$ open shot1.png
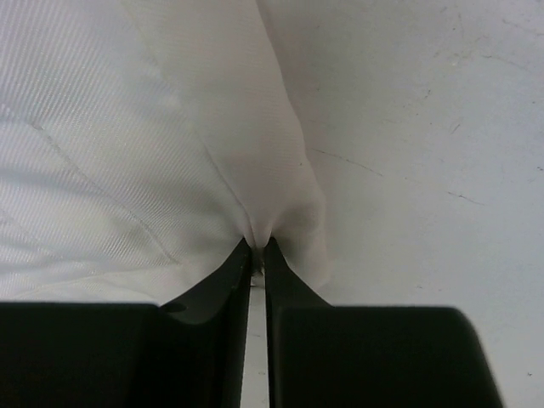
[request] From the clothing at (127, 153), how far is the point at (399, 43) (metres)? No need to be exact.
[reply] about 0.09 m
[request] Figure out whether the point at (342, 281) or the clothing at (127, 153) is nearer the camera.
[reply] the clothing at (127, 153)
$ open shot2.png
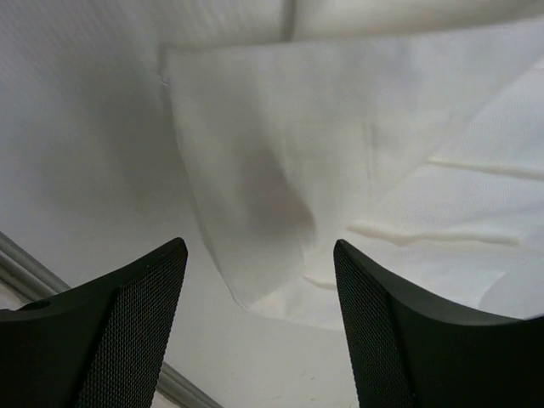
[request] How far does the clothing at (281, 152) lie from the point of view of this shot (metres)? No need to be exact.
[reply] about 0.19 m
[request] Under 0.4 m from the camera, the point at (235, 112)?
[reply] yes
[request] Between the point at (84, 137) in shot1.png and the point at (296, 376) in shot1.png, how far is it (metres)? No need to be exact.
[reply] about 0.12 m
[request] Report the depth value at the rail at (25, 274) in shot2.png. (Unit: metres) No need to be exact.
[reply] about 0.22 m
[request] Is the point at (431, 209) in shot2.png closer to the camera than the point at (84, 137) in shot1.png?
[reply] no
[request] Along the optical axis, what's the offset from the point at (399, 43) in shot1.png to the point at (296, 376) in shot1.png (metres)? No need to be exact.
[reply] about -0.06 m
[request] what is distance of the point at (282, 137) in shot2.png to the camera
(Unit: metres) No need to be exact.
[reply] about 0.18 m
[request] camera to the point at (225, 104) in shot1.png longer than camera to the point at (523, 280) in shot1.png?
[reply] no
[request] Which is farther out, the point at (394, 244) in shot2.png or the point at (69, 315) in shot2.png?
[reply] the point at (394, 244) in shot2.png
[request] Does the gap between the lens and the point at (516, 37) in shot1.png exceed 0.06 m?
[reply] yes
